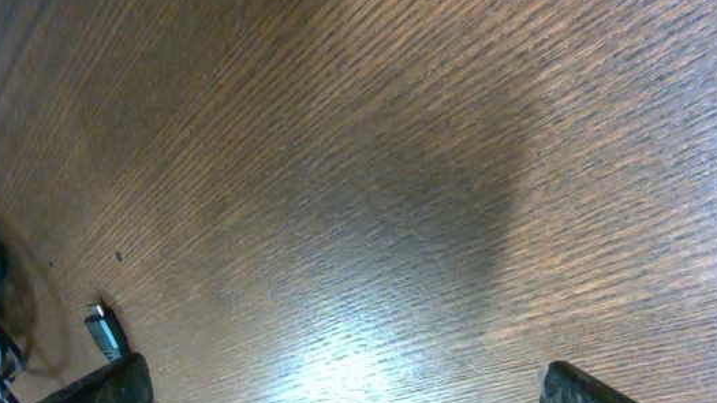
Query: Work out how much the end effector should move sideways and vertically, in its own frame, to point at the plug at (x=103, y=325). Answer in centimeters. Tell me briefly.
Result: It's 13.0cm left and 7.6cm down in the gripper's frame.
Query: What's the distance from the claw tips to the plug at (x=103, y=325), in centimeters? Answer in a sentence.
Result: The distance from the fingertips to the plug at (x=103, y=325) is 18.8cm.
